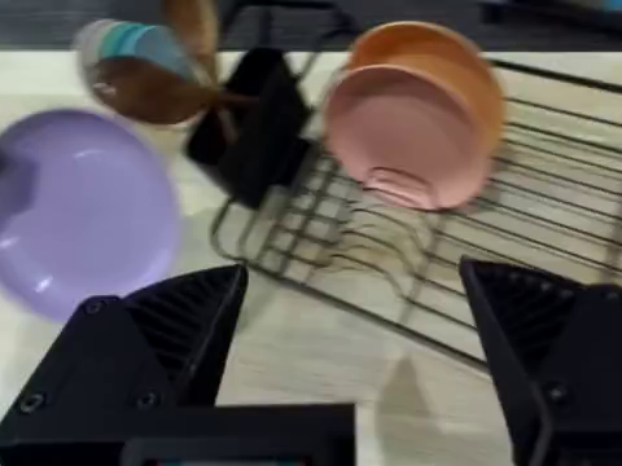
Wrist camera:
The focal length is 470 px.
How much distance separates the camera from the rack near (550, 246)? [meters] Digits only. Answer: 0.48
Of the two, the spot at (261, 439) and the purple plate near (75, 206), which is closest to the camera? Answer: spot at (261, 439)
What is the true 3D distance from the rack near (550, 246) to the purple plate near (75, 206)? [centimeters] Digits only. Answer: 45
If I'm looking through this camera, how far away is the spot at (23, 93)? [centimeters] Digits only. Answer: 77
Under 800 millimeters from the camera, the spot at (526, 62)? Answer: Yes.
